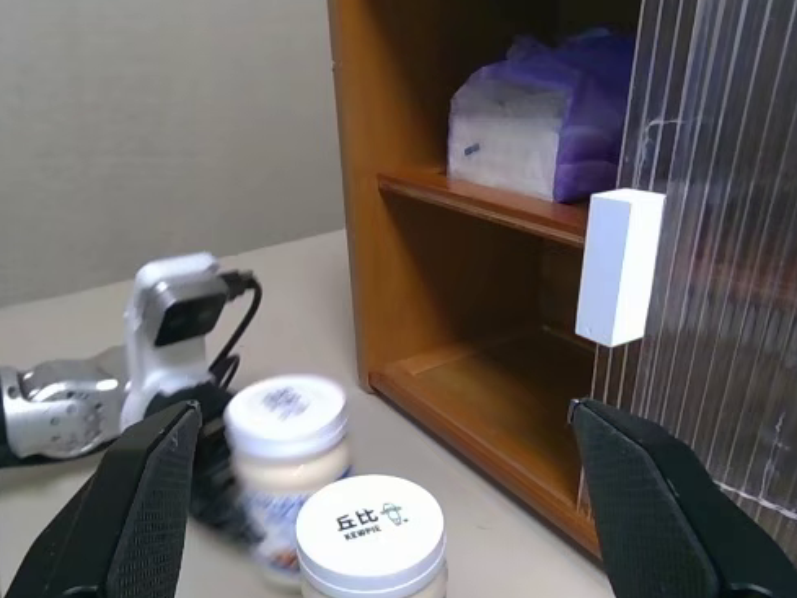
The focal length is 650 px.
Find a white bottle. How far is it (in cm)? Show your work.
Position in the image: (369, 532)
Endpoints: (302, 590), (445, 590)
Apparent span = 445 − 302 = 143 px
True span ≈ 5.2 cm
Depth = focal length × true span ÷ apparent span = 650 × 5.2 ÷ 143 = 23.6 cm
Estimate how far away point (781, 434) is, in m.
0.22
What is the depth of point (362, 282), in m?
0.44
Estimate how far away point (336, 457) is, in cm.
29.8
